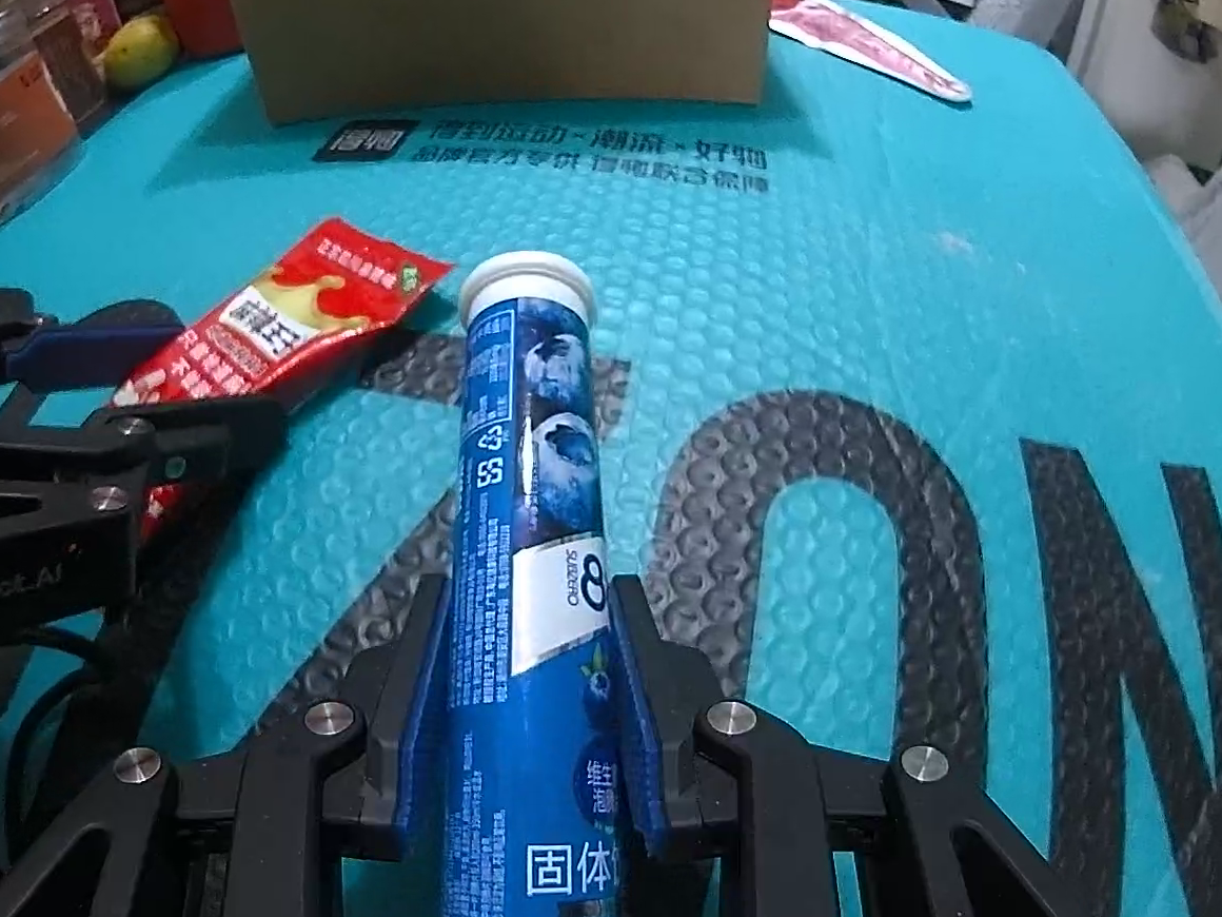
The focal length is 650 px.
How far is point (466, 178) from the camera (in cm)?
22.1
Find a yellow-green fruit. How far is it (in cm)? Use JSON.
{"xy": [138, 51], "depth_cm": 32.6}
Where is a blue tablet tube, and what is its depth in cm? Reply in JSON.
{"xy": [532, 502], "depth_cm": 10.9}
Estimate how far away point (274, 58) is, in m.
0.238
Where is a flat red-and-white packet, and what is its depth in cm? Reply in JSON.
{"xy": [871, 45], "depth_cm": 27.9}
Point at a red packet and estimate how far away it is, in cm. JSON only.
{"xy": [300, 333], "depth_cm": 16.0}
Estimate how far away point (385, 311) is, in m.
0.164
